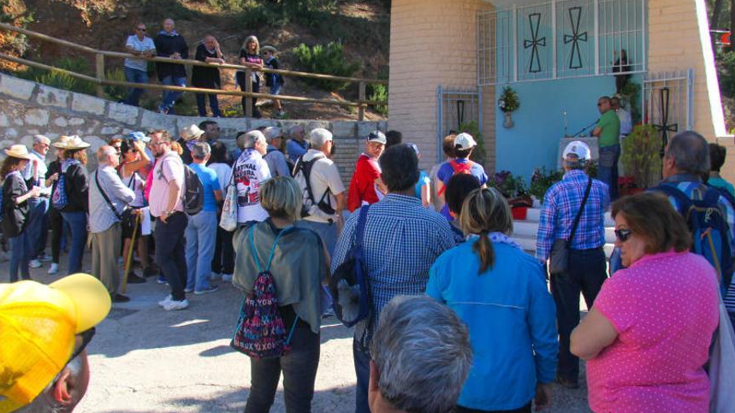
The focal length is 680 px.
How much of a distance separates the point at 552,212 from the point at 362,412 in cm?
197

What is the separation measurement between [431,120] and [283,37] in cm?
978

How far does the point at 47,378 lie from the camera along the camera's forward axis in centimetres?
200

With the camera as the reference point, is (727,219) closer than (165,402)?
Yes

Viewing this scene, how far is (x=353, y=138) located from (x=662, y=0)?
5.78 meters

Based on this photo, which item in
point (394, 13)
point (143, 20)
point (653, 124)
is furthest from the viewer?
point (143, 20)

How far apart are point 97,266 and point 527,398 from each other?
5.82 m

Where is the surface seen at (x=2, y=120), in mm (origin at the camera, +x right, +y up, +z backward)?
(-5456, 1293, -10241)

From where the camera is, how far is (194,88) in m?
12.0

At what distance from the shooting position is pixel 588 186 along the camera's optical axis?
4699 millimetres

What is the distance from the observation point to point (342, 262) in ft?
12.1

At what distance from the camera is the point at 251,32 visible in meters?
19.8

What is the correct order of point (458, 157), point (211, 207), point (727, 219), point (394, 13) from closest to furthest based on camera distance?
1. point (727, 219)
2. point (458, 157)
3. point (211, 207)
4. point (394, 13)

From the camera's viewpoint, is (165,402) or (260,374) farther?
(165,402)

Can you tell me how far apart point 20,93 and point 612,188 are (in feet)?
29.1

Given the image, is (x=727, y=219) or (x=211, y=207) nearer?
(x=727, y=219)

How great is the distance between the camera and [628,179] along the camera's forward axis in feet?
31.6

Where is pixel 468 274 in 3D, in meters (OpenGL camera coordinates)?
(0.46, -0.31, -3.14)

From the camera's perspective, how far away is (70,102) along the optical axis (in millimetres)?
10624

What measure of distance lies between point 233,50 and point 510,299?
17.0m

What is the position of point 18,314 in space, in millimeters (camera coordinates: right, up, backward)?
(-992, -306, -1943)

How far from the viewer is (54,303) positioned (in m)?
2.05

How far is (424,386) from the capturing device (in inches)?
70.4
